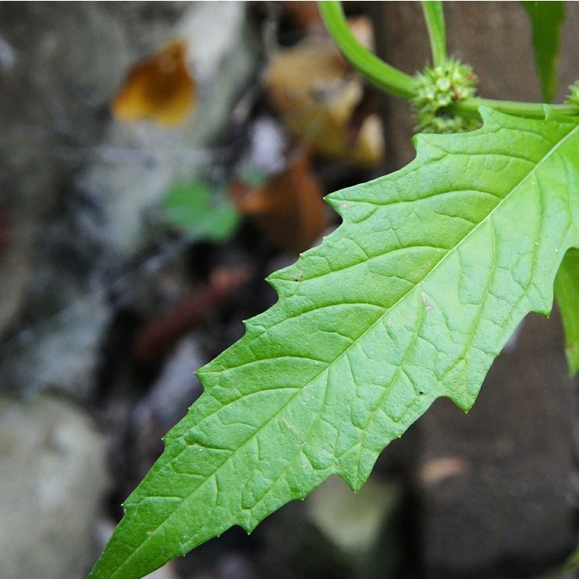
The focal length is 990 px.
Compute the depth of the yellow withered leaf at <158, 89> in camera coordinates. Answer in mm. Its depth is about 255 millimeters.
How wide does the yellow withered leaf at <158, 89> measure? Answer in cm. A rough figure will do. I'd put it at 2 centimeters.
